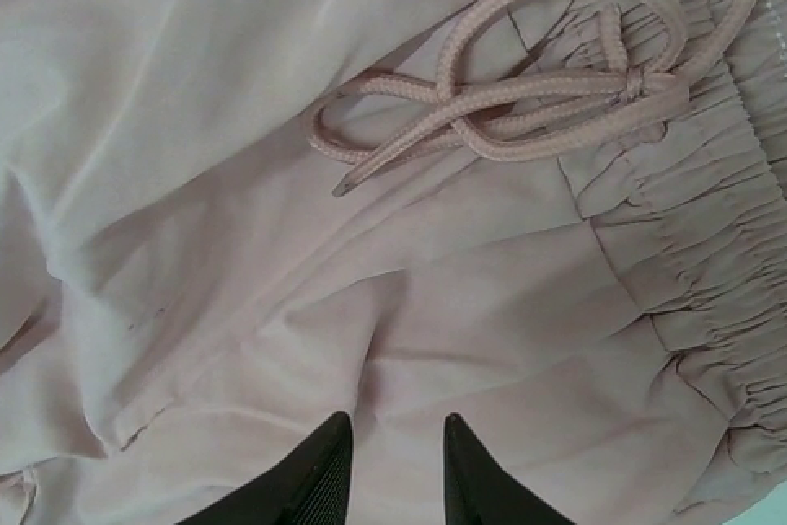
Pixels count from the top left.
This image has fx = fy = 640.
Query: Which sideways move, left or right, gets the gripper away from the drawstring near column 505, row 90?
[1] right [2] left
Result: [2] left
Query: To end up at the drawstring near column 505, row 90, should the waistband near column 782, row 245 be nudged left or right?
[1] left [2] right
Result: [1] left
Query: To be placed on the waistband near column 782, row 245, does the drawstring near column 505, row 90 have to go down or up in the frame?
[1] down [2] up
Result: [1] down
